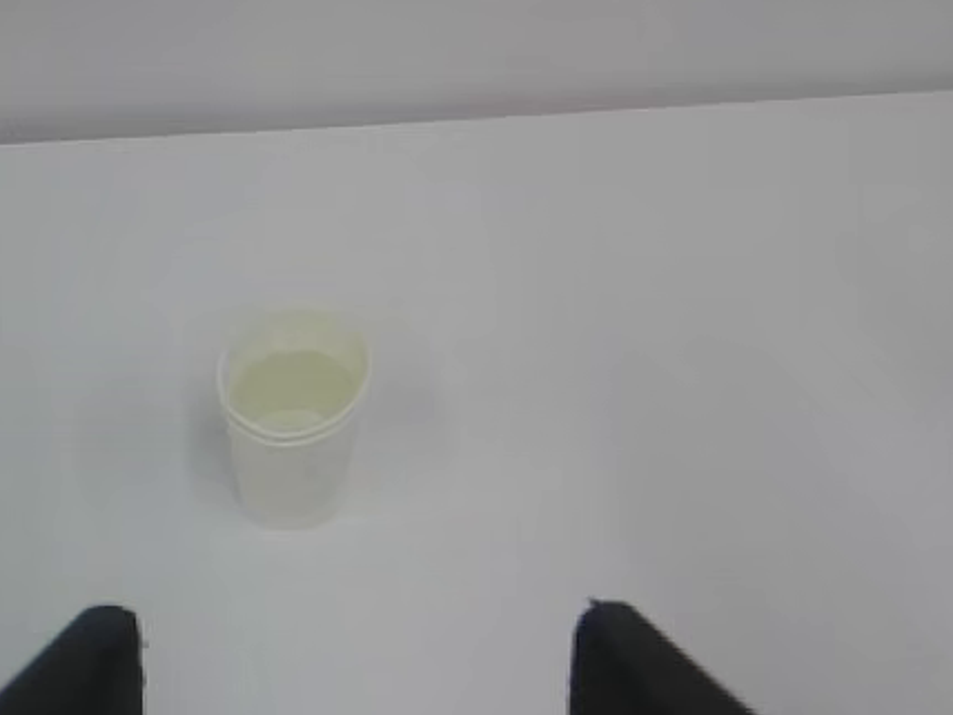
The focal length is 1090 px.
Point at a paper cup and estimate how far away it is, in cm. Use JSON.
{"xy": [295, 377], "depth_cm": 52.5}
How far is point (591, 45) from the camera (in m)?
0.747
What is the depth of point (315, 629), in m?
0.493
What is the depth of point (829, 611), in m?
0.510
